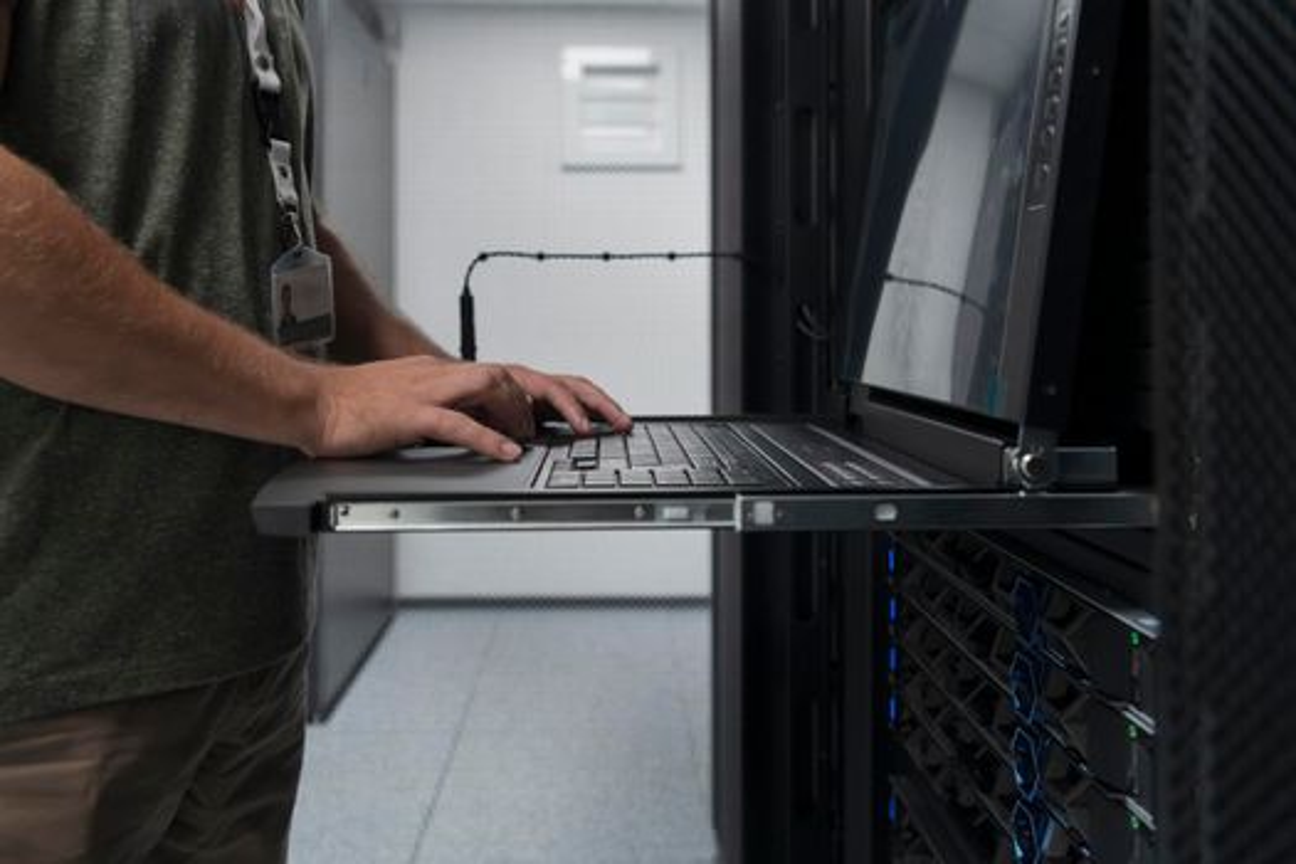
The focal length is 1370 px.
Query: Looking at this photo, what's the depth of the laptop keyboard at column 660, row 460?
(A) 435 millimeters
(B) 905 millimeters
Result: B
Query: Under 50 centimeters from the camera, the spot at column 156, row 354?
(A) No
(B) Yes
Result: A
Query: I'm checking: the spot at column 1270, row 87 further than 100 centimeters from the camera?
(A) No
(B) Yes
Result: A
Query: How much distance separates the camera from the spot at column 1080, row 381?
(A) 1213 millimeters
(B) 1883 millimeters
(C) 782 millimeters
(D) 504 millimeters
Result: C
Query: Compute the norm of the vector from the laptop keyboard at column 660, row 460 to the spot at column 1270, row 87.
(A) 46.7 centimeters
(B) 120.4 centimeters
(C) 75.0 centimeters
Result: A
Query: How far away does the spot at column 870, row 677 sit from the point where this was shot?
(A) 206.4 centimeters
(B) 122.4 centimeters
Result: B
